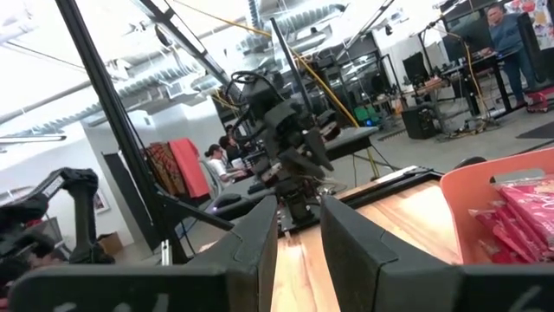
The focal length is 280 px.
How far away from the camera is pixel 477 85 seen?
11.910 feet

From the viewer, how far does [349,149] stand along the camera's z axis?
1.07 m

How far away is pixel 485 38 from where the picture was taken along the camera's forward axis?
11.535 ft

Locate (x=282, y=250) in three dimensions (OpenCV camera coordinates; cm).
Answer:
(1.9, 21.7, 65.8)

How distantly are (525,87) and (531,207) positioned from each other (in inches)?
174.59

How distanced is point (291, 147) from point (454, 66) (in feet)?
13.72

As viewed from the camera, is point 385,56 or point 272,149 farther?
point 385,56

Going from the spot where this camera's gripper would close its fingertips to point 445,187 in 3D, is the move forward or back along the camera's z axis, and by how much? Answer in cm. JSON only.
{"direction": "forward", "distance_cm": 30.1}

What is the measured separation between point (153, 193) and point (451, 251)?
66.1 centimetres

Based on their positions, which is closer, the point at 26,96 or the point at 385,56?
the point at 26,96

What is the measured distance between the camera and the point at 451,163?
9.420 feet

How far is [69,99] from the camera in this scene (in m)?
4.30

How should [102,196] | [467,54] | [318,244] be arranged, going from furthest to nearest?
[102,196], [467,54], [318,244]

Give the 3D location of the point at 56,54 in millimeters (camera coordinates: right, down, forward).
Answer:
(-2975, -1424, 3797)

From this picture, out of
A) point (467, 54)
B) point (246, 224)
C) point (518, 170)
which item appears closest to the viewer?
point (246, 224)

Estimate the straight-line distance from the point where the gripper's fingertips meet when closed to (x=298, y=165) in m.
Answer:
0.37

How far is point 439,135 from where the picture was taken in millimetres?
4010

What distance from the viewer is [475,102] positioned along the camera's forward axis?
369.3 centimetres

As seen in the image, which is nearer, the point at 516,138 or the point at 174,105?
the point at 516,138

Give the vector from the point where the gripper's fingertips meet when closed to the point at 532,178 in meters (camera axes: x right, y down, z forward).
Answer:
(0.336, 0.008, 0.263)

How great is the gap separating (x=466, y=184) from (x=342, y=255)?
0.43m

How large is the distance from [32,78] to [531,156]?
5.29m

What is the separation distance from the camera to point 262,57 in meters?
4.59

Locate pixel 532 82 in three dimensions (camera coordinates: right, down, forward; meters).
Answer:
(3.187, -0.932, 3.427)

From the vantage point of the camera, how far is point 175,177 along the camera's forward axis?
408.0 cm

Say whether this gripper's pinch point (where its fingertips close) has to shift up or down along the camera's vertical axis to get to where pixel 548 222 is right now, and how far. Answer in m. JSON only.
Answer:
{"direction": "down", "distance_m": 0.042}

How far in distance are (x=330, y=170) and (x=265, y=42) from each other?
4.51m
